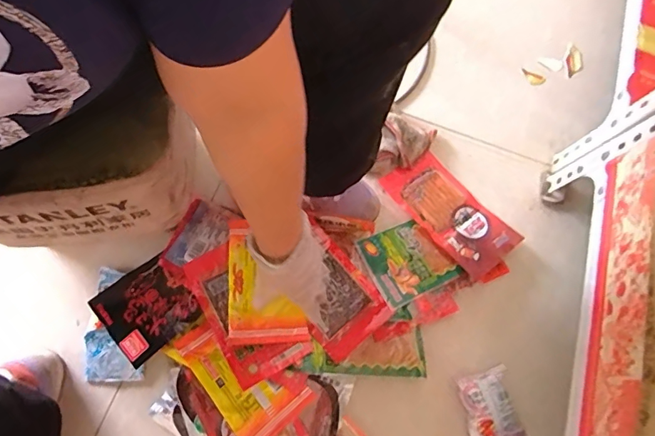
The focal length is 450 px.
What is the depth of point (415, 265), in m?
0.629
